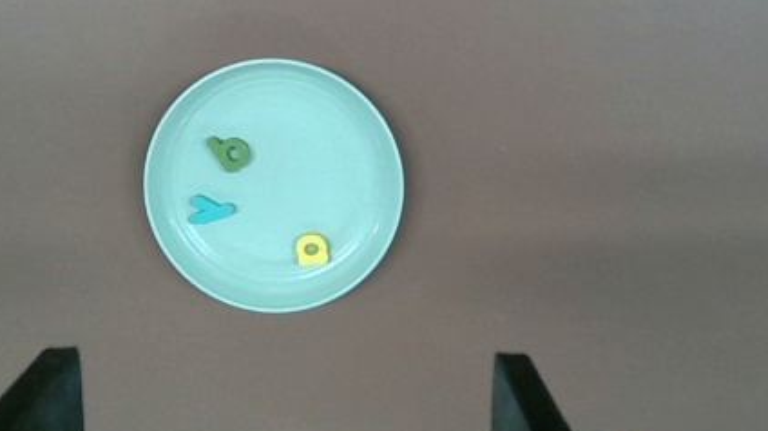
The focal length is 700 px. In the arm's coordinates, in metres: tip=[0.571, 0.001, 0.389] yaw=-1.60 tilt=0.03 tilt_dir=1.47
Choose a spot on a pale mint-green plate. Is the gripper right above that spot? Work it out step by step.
Pale mint-green plate: pixel (325, 169)
Where the gripper would land: (335, 133)
Gap right in the image ≈ -0.008 m
Gap up in the image ≈ -0.028 m
Image right, in the arm's axes = (cos(yaw), sin(yaw)) = (cos(-1.60), sin(-1.60)) = (-0.029, -1.000)
Image up, in the arm's axes = (-sin(yaw), cos(yaw)) = (1.000, -0.029)
Move = gap right × image right + gap up × image up = -0.008 × (-0.029, -1.000) + (-0.028) × (1.000, -0.029) = (-0.028, 0.009) m
Target = tip + move = (0.571, 0.001) + (-0.028, 0.009) = (0.543, 0.010) m
Length of the move = √((-0.028)² + 0.009²) = 0.029 m
Lined up (within 0.02 m)? 0.029 ≥ 0.02, so no
